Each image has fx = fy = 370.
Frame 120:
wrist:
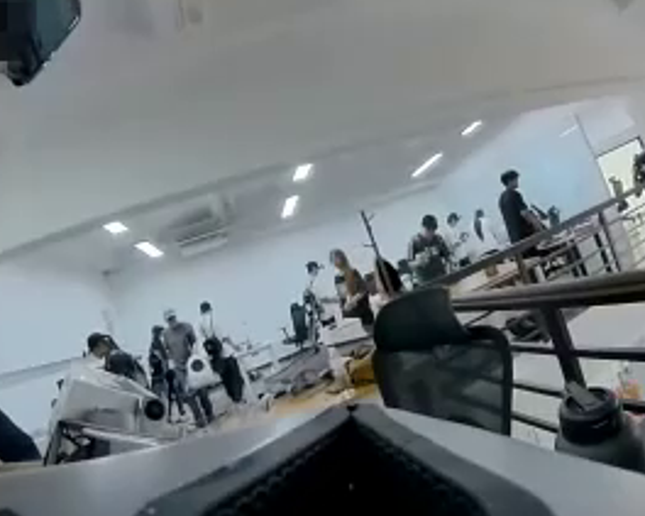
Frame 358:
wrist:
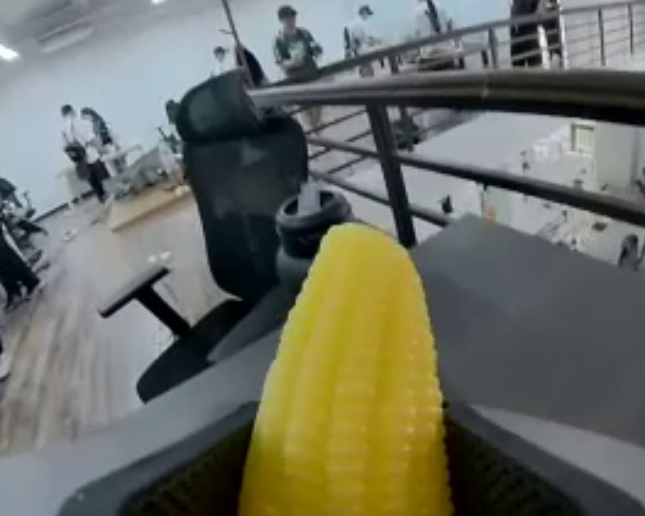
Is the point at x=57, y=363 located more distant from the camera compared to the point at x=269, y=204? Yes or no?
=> yes
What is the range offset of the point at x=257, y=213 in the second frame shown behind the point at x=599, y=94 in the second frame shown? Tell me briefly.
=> Something like 0.60 m.
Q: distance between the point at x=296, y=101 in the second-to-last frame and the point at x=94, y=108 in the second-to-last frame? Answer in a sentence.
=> It comes to 1.43 m.
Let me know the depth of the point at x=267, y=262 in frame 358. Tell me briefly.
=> Approximately 1.08 m.
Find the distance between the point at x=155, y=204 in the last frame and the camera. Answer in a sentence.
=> Its depth is about 1.55 m.
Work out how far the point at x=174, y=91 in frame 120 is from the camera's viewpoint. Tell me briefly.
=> 2.36 m.
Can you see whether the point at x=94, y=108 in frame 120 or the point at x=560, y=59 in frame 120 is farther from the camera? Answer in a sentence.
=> The point at x=560, y=59 in frame 120 is further.
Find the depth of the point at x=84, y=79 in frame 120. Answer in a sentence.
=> The depth is 2.25 m.
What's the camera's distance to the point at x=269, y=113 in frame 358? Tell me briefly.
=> Around 0.87 m.
